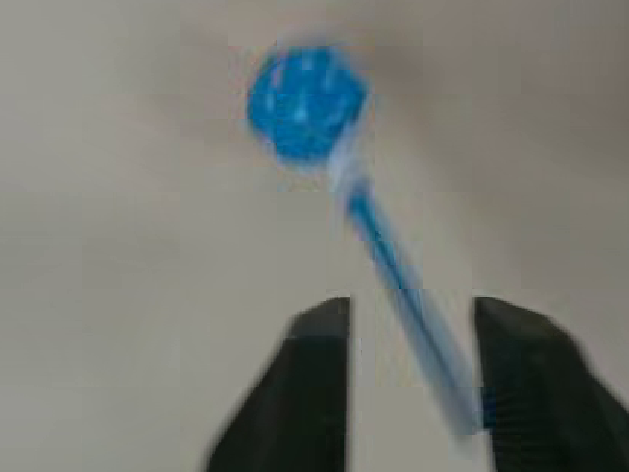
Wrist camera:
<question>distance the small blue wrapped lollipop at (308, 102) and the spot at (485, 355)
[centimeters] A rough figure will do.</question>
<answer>I'd say 6 cm.</answer>
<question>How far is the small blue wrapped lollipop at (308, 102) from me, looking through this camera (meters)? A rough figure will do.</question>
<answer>That's 0.12 m.</answer>
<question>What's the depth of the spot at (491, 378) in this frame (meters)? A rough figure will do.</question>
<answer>0.08 m or so.</answer>
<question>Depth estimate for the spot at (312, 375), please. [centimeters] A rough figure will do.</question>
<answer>The depth is 7 cm.</answer>
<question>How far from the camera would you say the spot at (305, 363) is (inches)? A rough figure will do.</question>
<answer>3 in from the camera.</answer>
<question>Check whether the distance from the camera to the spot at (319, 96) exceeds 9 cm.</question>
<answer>yes</answer>
